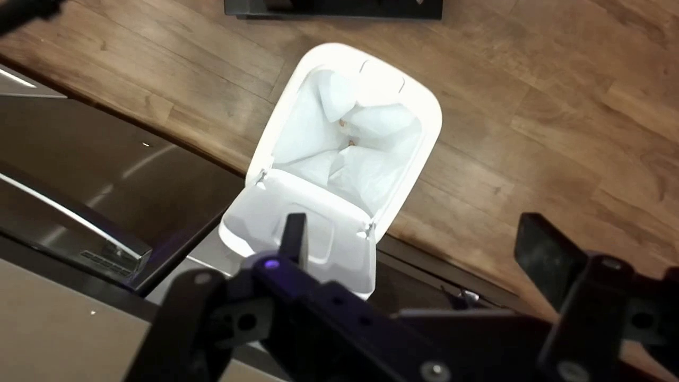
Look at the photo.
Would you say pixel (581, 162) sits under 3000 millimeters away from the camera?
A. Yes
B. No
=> A.
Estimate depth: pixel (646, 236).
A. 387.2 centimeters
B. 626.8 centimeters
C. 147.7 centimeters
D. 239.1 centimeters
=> C.
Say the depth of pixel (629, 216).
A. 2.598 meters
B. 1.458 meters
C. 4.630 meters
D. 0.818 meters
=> B.
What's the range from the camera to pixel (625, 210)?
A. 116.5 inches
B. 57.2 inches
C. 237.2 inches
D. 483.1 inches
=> B.
